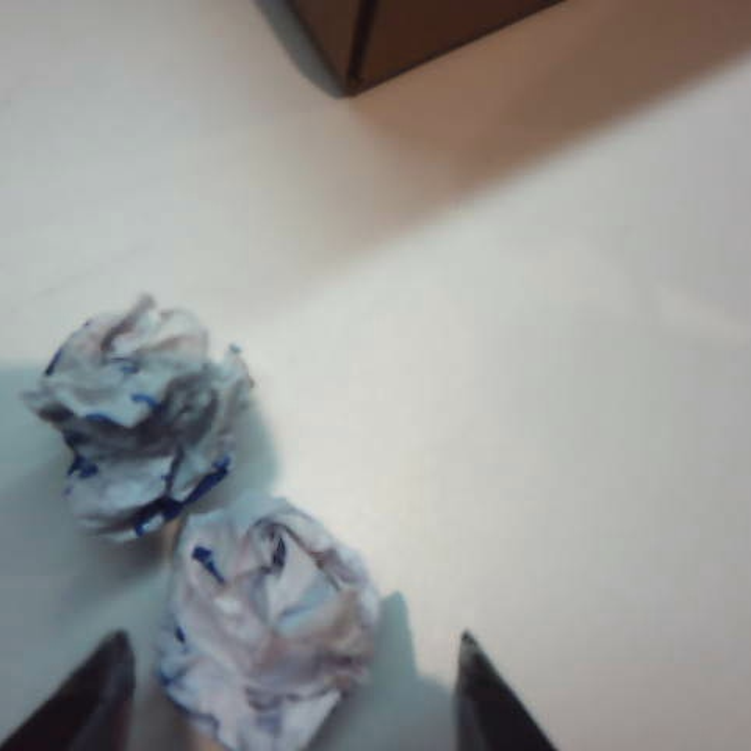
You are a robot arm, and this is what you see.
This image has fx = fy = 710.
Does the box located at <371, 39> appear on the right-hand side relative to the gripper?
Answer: Yes
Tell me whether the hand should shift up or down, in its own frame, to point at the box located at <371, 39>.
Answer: up
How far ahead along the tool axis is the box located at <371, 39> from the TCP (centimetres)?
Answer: 8.3
